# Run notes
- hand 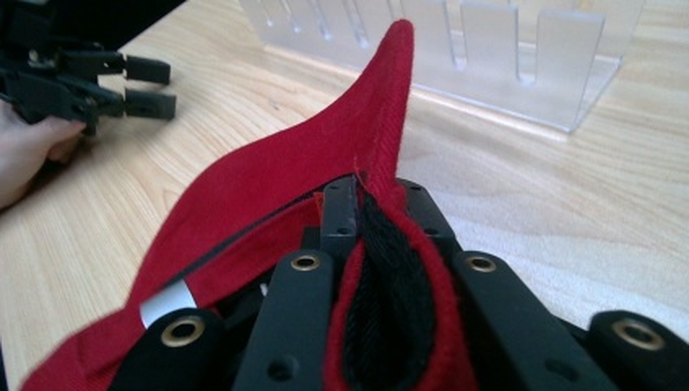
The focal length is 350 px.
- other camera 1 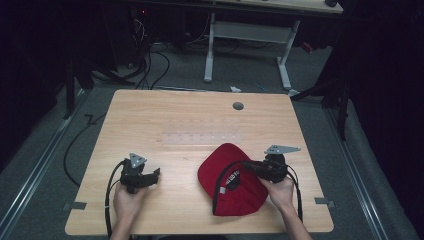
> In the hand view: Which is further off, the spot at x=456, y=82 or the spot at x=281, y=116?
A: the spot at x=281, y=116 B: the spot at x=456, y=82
A: the spot at x=281, y=116
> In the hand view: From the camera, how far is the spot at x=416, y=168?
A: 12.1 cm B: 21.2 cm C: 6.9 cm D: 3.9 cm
B: 21.2 cm
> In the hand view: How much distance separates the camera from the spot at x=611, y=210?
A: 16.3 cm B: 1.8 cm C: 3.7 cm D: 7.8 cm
A: 16.3 cm
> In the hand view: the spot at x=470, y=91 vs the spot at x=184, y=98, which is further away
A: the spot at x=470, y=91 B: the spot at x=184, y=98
B: the spot at x=184, y=98
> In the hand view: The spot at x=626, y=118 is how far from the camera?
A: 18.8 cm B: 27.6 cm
A: 18.8 cm
